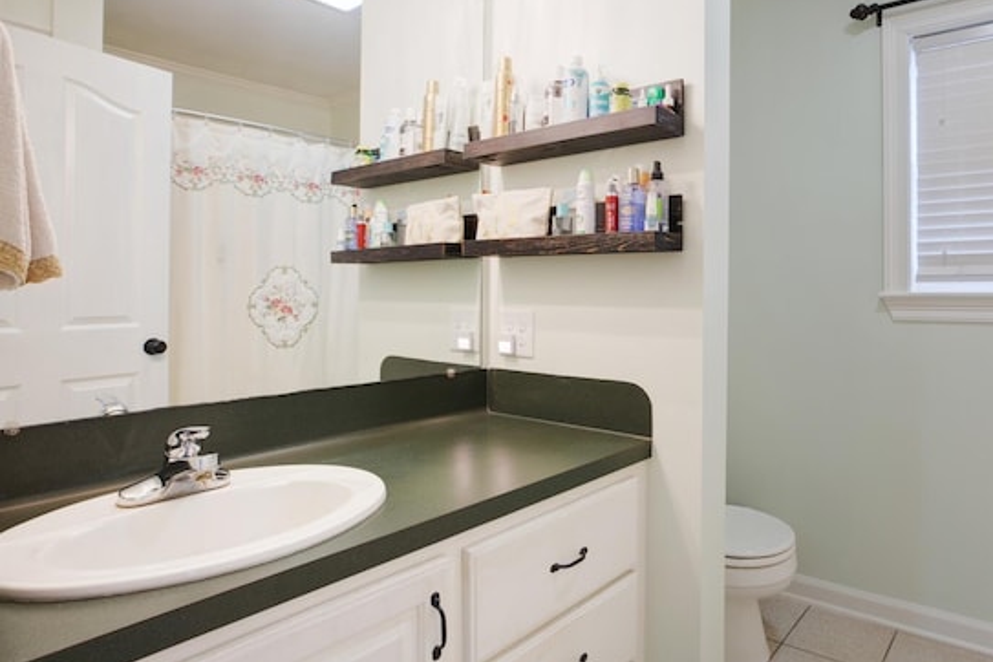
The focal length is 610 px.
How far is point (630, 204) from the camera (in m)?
1.348
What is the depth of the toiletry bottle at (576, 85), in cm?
145.3
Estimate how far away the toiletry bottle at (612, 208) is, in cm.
137.8
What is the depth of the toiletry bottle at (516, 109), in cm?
156.8
